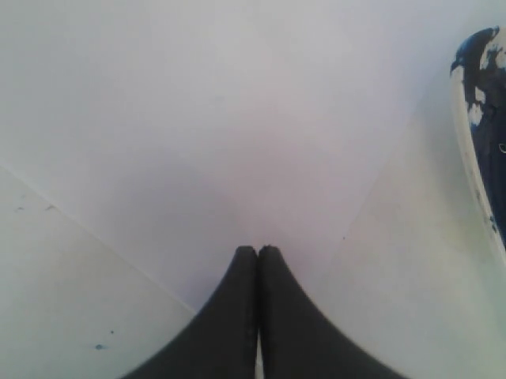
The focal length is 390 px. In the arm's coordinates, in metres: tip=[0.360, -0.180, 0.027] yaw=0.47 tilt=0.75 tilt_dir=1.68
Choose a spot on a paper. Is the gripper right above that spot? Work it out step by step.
Paper: pixel (237, 118)
Going straight down, the gripper lands at: (248, 277)
Offset right in the image ≈ -0.005 m
Offset up in the image ≈ 0.057 m
Image right, in the arm's axes = (cos(yaw), sin(yaw)) = (cos(0.47), sin(0.47)) = (0.892, 0.453)
Image up, in the arm's axes = (-sin(yaw), cos(yaw)) = (-0.453, 0.892)
Move = offset right * image right + offset up * image up = -0.005 * (0.892, 0.453) + 0.057 * (-0.453, 0.892) = (-0.030, 0.049) m
Goal = tip + move = (0.360, -0.180) + (-0.030, 0.049) = (0.330, -0.131) m
Length of the move = sqrt((-0.030)^2 + 0.049^2) = 0.057 m
Lined up (within 0.02 m)? 0.057 >= 0.02, so no
